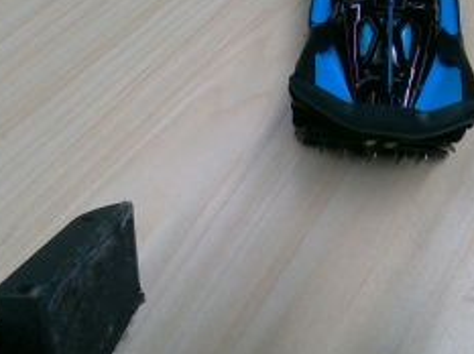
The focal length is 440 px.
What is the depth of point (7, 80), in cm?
20.5
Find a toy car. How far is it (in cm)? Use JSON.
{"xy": [389, 98], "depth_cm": 15.3}
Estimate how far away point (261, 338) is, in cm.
13.9
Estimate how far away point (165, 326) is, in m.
0.143
